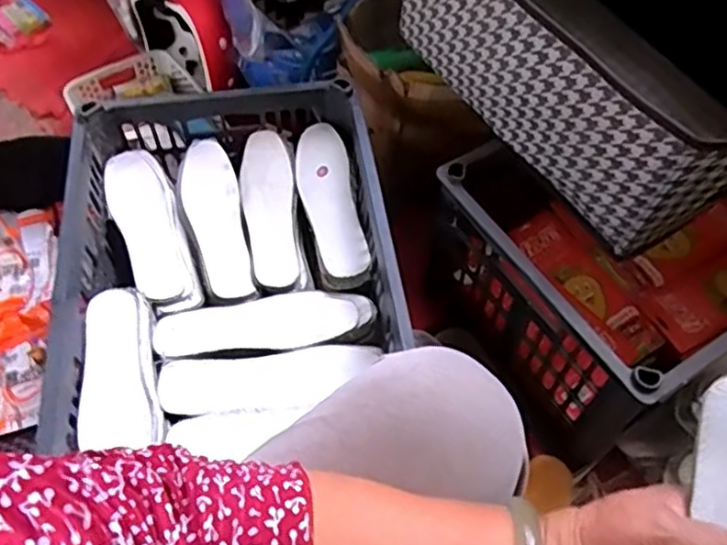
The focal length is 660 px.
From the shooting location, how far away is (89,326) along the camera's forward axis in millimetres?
683

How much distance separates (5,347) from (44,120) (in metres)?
0.486

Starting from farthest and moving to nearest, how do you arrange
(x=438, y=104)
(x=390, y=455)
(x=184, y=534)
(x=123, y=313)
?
(x=438, y=104), (x=123, y=313), (x=390, y=455), (x=184, y=534)

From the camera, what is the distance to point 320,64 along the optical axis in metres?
0.971

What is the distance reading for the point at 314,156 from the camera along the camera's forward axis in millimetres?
846

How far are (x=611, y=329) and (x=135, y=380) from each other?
59.3 centimetres

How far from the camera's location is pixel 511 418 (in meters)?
0.415

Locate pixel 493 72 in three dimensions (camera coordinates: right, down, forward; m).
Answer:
(0.140, -0.215, 0.710)

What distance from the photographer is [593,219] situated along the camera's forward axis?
706 millimetres

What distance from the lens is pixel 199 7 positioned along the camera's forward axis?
3.651ft

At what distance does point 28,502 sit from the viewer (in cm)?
23.8

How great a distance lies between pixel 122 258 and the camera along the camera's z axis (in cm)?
81.8

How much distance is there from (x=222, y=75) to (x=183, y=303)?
0.481 meters

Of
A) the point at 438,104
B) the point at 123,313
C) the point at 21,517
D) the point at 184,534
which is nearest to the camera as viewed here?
the point at 21,517

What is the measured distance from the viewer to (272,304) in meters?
0.755

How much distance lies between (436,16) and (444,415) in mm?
530

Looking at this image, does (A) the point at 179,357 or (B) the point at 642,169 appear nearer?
(B) the point at 642,169

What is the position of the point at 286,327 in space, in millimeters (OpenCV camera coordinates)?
(-85, 61, 733)

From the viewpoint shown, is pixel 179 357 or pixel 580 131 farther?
pixel 179 357

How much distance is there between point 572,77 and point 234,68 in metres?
0.617

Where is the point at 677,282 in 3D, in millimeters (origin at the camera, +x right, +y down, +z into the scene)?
(435, 13, 911)

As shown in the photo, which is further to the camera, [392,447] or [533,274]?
[533,274]

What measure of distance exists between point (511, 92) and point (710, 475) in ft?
1.575
